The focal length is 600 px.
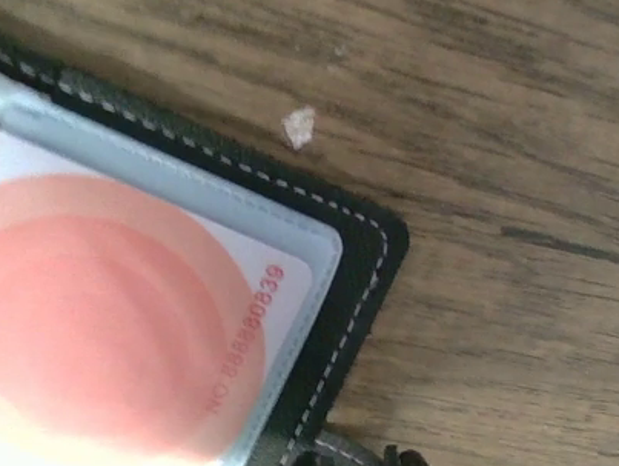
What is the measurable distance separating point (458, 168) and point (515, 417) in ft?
0.166

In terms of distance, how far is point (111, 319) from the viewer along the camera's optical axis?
0.316 ft

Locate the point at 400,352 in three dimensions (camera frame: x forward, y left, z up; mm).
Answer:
(107, -17, -22)

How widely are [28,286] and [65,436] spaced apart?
26 millimetres

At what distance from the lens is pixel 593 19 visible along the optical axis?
95 millimetres

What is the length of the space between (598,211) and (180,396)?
7.9 centimetres

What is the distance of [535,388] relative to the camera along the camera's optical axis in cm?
11.1

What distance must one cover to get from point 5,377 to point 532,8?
0.333ft

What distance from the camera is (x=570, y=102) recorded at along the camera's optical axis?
3.85 inches

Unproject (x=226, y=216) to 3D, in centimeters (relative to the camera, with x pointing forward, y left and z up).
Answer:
(9.6, 1.3, 0.3)

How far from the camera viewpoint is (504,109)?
3.84 inches

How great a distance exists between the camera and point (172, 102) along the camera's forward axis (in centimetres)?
9.4

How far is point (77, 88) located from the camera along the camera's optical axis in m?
0.091

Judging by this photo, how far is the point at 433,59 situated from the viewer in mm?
95

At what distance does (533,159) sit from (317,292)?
1.69 inches

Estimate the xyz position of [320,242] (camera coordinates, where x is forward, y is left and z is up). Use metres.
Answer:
(0.098, -0.002, -0.002)

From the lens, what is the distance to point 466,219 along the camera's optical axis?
10.2cm

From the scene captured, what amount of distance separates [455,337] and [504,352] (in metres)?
0.010
